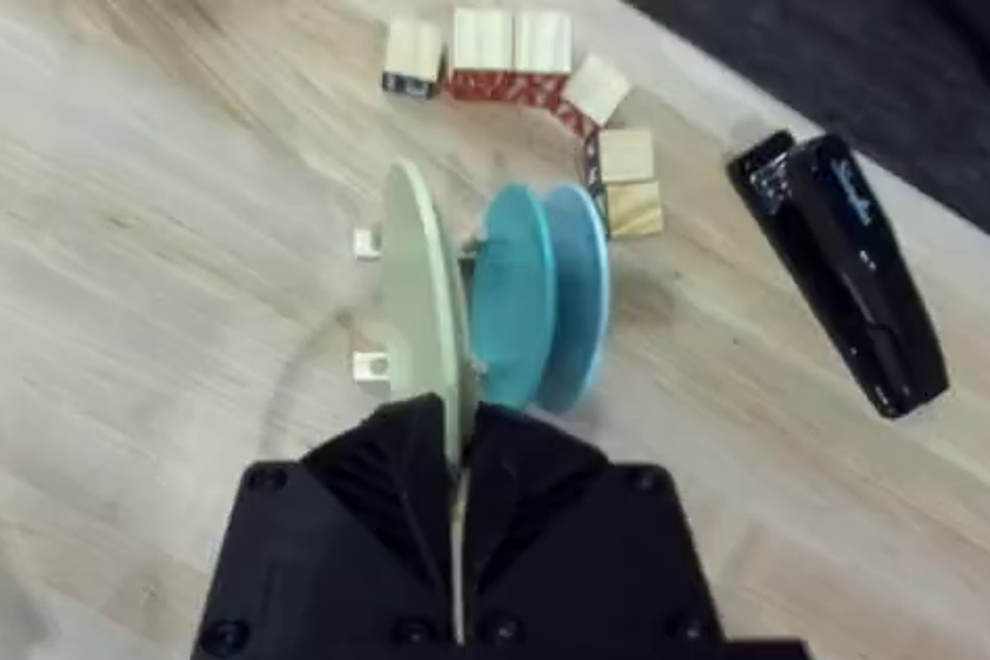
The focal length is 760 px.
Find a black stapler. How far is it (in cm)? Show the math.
Pixel: (800, 180)
Endpoints: (772, 136), (936, 396)
Span in pixels = √((936 − 772)² + (396 − 136)²) = 307 px
Actual span ≈ 17.4 cm
Depth = focal length × actual span / span in pixels = 760 × 17.4 / 307 = 43.1 cm
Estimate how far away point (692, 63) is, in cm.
45.1
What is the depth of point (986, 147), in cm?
139.9
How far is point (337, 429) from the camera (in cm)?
43.2
